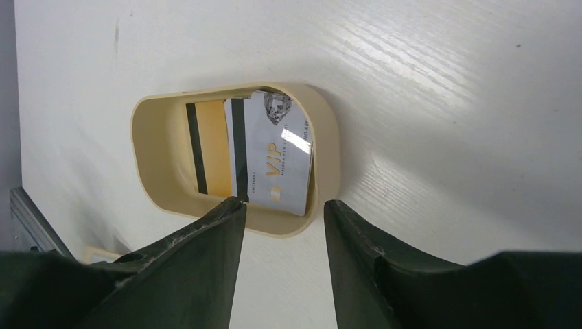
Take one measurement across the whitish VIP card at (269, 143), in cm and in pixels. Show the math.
Physical size ≈ 9.0 cm
Edge pixels: (265, 92), (275, 208)
Apparent size = sqrt((275 - 265)^2 + (208 - 92)^2) = 116 px
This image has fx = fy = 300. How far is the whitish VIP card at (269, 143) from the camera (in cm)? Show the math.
Distance from the camera = focal length * physical size / apparent size = 300 * 9.0 / 116 = 23.3 cm
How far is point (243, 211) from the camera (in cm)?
13.5
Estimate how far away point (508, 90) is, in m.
0.15
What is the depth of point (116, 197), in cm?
40.0
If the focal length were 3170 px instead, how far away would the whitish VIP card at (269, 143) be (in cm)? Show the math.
Distance from the camera = focal length * physical size / apparent size = 3170 * 9.0 / 116 = 245.9 cm
